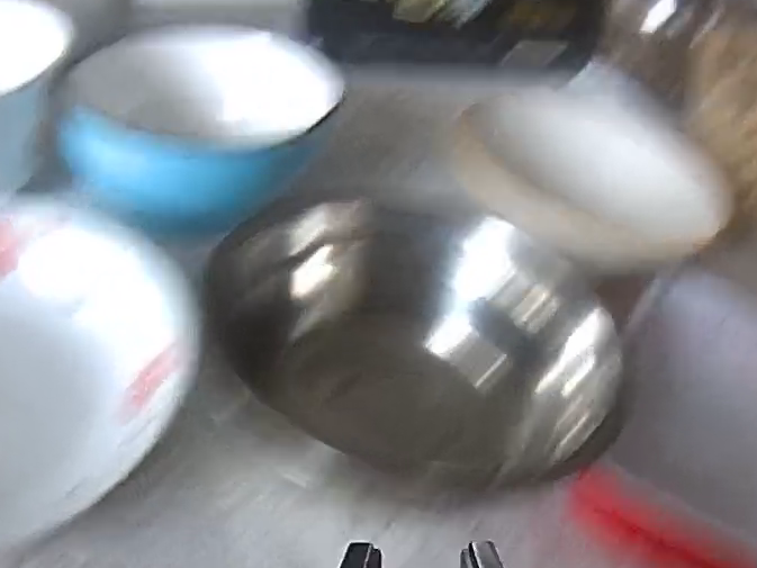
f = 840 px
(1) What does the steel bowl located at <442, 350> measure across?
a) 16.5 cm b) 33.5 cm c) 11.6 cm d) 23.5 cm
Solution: a) 16.5 cm
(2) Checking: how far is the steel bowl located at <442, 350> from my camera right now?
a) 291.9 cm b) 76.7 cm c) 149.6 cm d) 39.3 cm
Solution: d) 39.3 cm
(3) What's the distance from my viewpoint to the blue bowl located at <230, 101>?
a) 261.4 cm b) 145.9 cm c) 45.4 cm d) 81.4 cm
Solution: c) 45.4 cm
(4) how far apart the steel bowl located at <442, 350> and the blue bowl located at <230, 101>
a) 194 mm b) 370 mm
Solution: a) 194 mm
